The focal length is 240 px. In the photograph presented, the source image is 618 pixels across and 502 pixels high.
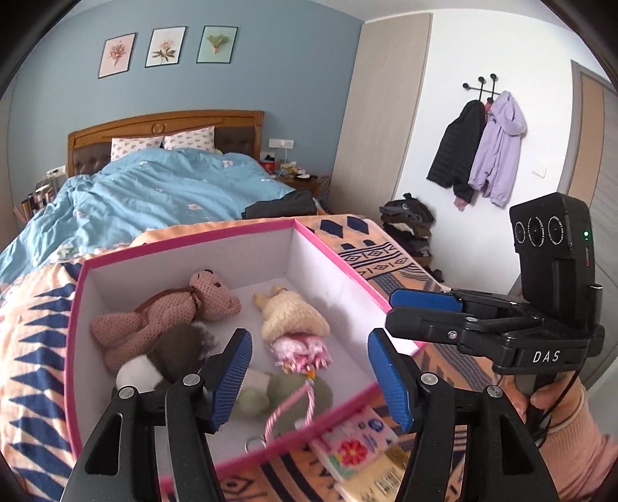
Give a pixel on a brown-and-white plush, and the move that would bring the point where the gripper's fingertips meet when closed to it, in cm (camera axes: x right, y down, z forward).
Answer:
(170, 348), offset (-12.5, 3.3, 4.8)

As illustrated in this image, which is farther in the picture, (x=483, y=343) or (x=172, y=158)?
(x=172, y=158)

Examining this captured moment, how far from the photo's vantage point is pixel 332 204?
250.1 centimetres

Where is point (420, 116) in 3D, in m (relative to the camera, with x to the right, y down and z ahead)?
(0.831, -1.181, 1.377)

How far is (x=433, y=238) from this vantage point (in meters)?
1.553

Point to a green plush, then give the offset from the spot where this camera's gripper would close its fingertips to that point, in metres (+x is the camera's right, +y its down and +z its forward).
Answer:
(278, 390), offset (-0.027, 0.066, 0.054)

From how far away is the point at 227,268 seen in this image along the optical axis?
0.313 metres

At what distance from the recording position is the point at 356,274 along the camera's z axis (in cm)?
25.3

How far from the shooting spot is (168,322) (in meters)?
0.218

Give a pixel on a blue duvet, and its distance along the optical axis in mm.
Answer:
(162, 201), 815 mm

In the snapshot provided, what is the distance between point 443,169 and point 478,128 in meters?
0.397

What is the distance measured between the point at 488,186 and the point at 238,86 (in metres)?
2.005

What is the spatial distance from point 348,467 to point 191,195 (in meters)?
1.090

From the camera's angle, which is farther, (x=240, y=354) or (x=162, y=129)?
(x=162, y=129)

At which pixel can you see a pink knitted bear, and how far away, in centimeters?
[170,313], 22.1 centimeters

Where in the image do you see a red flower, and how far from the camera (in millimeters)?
[355,444], 177 millimeters

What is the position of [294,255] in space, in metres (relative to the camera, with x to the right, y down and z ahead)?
(-0.025, -0.025, 0.351)

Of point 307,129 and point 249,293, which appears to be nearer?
point 249,293

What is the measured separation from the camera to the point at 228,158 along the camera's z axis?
142.8 cm

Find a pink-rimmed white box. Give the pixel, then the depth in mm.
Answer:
(340, 263), 271 mm

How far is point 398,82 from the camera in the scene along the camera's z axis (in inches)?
55.26

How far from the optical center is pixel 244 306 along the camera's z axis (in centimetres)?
32.0

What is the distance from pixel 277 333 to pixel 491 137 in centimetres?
149.6
